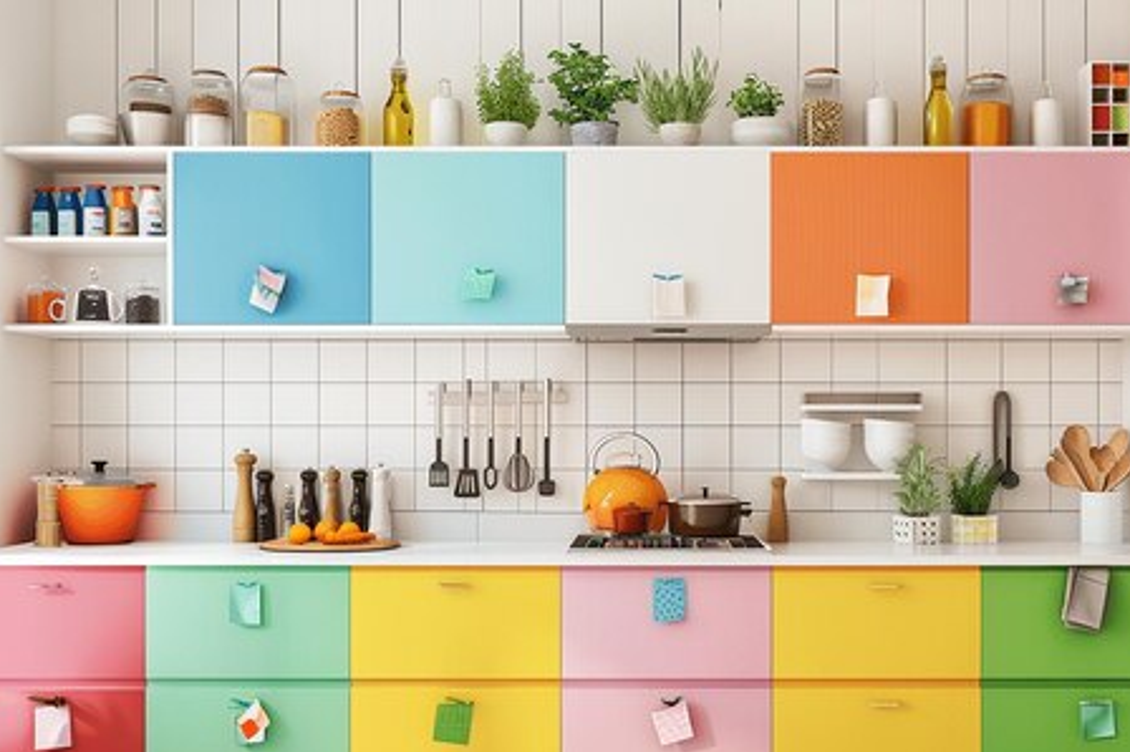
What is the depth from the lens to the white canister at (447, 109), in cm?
405.9
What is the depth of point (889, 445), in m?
4.152
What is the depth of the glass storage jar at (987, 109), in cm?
408.6
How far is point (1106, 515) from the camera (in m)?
4.066
